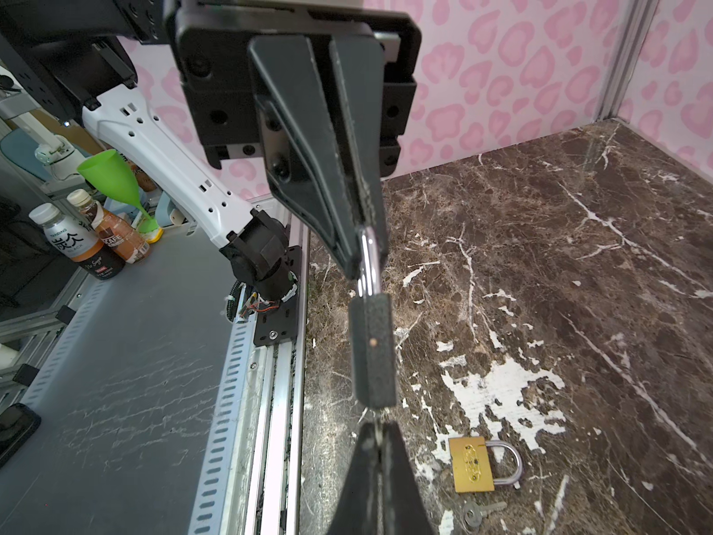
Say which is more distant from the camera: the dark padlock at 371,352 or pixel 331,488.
pixel 331,488

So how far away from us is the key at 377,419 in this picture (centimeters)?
9

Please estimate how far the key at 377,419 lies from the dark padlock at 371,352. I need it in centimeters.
2

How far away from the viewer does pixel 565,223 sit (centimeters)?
48

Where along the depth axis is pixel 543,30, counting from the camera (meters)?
0.57

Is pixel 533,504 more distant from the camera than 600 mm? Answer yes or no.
No

